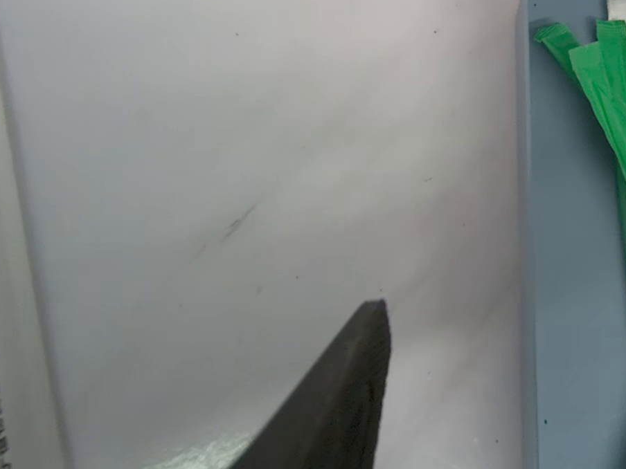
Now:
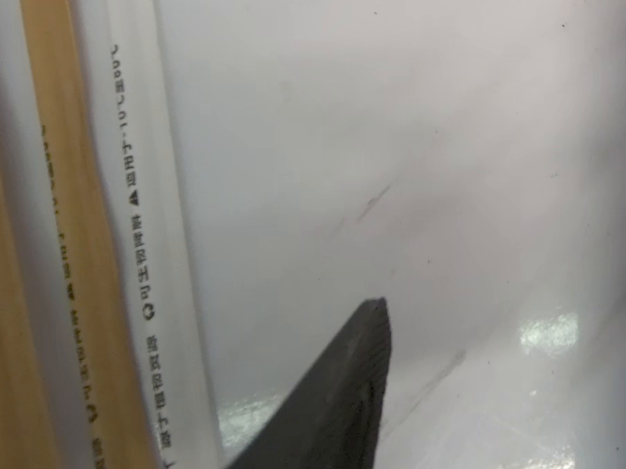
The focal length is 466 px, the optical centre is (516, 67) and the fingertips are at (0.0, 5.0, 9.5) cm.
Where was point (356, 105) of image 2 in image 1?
[215, 129]
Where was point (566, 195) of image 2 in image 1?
[442, 196]
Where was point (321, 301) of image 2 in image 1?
[184, 329]
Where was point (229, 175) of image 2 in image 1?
[78, 211]
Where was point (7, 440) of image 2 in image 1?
out of view
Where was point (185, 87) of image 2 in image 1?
[29, 126]
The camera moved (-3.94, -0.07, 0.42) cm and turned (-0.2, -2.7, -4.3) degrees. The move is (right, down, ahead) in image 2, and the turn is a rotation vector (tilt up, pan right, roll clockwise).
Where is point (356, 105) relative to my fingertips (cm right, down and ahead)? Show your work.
Same point in image 1: (215, 129)
Lens distortion: small
Corrected for the turn = (215, 129) rotated by (0.2, 2.7, 4.3) degrees = (242, 104)
Disparity in x = 242 − 356 = -114 px
Pixels from centre = 242 − 516 = -274 px
Depth = (focal length × move right − pixels from centre × move ahead) / disparity = (466 × (-3.94) − (-274) × 0.42) / (-114) = (-1836.04 − (-115.08)) / (-114) = -1720.96 / (-114) = 15.1 cm
Right of the camera = (x − centre x) × depth / focal length = (356 − 516) × 15.1 / 466 = -5.2 cm
Down from the camera = (y − centre y) × depth / focal length = (105 − 67) × 15.1 / 466 = 1.2 cm
Offset = (right, down, depth) − fingertips = (-5.2, 1.2, 15.1) − (0.0, 5.0, 9.5) = (-5.2, -3.8, 5.6) cm
Between the fingers? no
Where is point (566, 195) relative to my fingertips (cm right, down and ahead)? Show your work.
Same point in image 1: (442, 196)
Lens distortion: small
Corrected for the turn = (442, 196) rotated by (0.2, 2.7, 4.3) degrees = (455, 188)
Disparity in x = 455 − 566 = -111 px
Pixels from centre = 455 − 516 = -61 px
Depth = (focal length × move right − pixels from centre × move ahead) / disparity = (466 × (-3.94) − (-61) × 0.42) / (-111) = (-1836.04 − (-25.62)) / (-111) = -1810.42 / (-111) = 16.3 cm
Right of the camera ≈ 1.8 cm
Down from the camera ≈ 4.2 cm
Offset = (right, down, depth) − fingertips = (1.8, 4.2, 16.3) − (0.0, 5.0, 9.5) = (1.8, -0.8, 6.8) cm
Between the fingers? no
